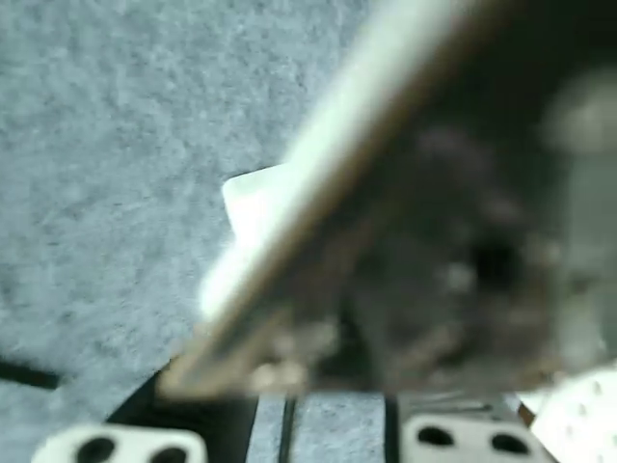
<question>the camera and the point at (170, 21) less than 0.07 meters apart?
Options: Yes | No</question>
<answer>No</answer>
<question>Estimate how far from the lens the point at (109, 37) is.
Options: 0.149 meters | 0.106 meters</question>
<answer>0.106 meters</answer>
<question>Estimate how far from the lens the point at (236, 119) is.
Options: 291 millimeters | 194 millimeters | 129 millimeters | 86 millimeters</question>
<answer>129 millimeters</answer>
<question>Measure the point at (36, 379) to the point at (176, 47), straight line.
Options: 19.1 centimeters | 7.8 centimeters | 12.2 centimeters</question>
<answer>12.2 centimeters</answer>
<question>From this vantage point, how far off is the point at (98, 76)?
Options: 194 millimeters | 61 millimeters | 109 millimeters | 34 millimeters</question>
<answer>109 millimeters</answer>
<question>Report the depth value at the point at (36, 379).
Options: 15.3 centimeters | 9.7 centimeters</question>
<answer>15.3 centimeters</answer>
